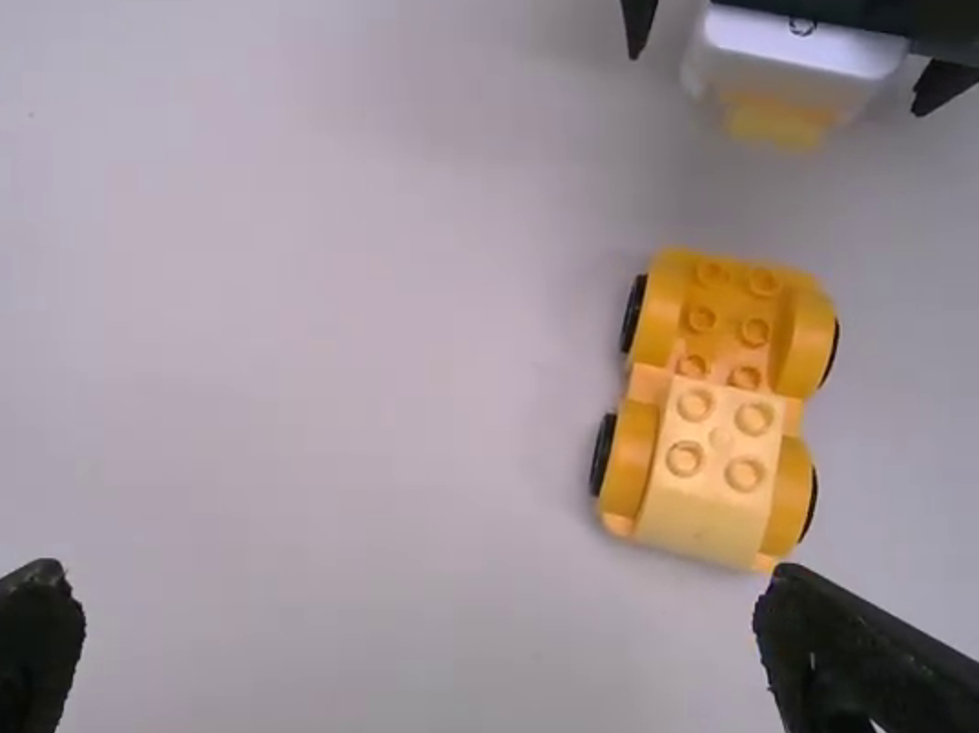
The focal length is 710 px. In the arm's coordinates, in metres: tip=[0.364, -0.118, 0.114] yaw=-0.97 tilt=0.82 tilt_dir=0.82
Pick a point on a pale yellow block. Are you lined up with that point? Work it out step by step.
Pale yellow block: pixel (706, 507)
Going straight down, the gripper lands at: (519, 600)
Gap right in the picture ≈ 0.056 m
Gap up in the picture ≈ 0.025 m
Picture right, in the arm's axes = (cos(yaw), sin(yaw)) = (cos(-0.97), sin(-0.97)) = (0.565, -0.825)
Picture up, in the arm's axes = (-sin(yaw), cos(yaw)) = (0.825, 0.565)
Move = gap right × picture right + gap up × picture up = 0.056 × (0.565, -0.825) + 0.025 × (0.825, 0.565) = (0.052, -0.032) m
Goal = tip + move = (0.364, -0.118) + (0.052, -0.032) = (0.416, -0.150) m
Length of the move = √(0.052² + (-0.032)²) = 0.061 m
Lined up (within 0.02 m)? 0.061 ≥ 0.02, so no
